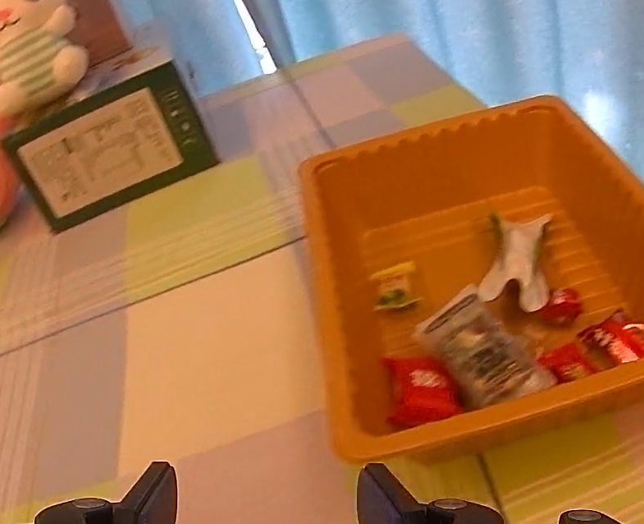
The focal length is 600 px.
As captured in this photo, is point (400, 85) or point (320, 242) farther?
point (400, 85)

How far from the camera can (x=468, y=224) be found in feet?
1.52

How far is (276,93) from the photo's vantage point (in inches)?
30.07

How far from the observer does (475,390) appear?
0.32 m

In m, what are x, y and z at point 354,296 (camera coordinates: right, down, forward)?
(0.020, 0.021, 0.382)

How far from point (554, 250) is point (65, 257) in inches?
18.26

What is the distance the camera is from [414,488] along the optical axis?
0.31 meters

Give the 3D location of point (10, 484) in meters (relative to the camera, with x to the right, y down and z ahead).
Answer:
(-0.224, 0.158, 0.383)

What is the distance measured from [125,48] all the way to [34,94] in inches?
5.61

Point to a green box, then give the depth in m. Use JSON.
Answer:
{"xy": [113, 149], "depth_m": 0.609}

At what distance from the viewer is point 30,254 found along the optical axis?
2.052 ft

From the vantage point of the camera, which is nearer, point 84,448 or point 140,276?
point 84,448

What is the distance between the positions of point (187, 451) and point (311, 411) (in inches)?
3.28

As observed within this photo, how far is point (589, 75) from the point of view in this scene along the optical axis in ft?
2.94

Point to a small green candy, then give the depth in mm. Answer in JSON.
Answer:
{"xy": [396, 288], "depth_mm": 410}

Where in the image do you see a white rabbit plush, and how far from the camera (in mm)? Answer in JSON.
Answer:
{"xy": [23, 25], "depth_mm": 548}

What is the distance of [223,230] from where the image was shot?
0.55 metres

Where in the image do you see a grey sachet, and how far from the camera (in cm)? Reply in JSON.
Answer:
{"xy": [482, 350], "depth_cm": 33.0}

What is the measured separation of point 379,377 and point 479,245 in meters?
0.15

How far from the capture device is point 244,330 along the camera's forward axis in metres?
0.44

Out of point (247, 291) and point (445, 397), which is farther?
point (247, 291)
